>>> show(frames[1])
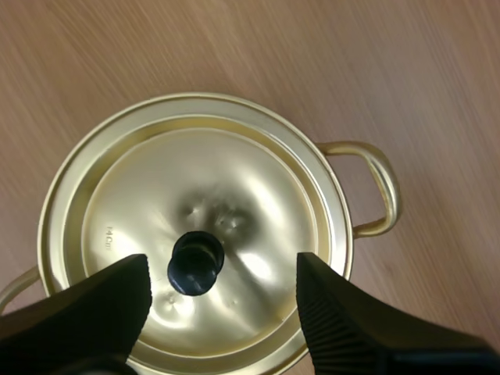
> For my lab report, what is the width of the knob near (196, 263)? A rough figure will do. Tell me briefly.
24 millimetres, roughly.
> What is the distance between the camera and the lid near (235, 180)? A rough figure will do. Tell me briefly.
Somewhere near 165 millimetres.
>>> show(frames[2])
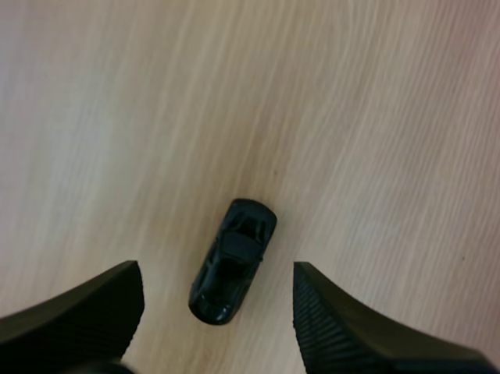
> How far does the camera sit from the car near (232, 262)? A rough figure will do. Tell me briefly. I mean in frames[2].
The car near (232, 262) sits about 160 millimetres away.
